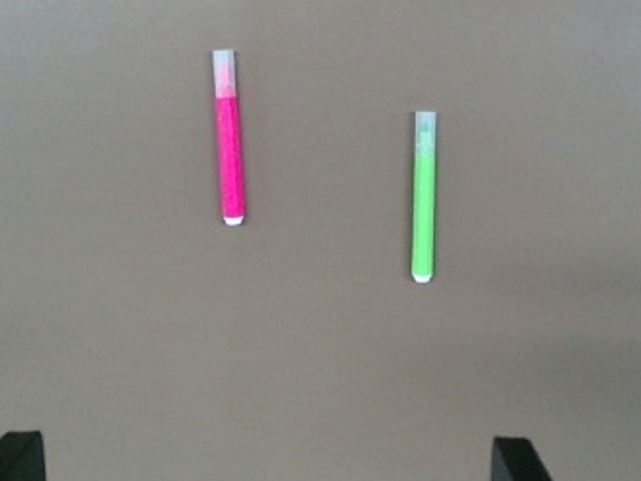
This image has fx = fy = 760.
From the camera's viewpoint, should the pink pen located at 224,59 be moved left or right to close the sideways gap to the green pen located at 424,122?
Right
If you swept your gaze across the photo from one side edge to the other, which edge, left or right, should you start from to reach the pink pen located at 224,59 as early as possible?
Left
